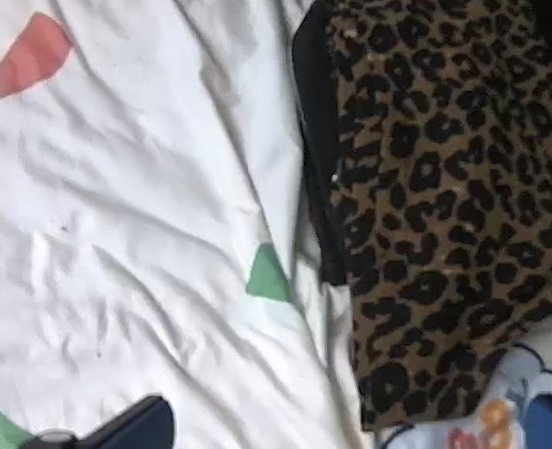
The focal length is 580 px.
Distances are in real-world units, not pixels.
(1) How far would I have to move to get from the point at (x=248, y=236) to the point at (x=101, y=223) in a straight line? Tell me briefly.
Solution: Straight line: 0.092 metres.
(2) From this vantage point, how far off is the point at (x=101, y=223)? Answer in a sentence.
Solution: The point at (x=101, y=223) sits about 0.334 metres away.
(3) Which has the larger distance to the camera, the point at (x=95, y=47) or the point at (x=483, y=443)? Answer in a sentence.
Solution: I'd go with the point at (x=95, y=47).
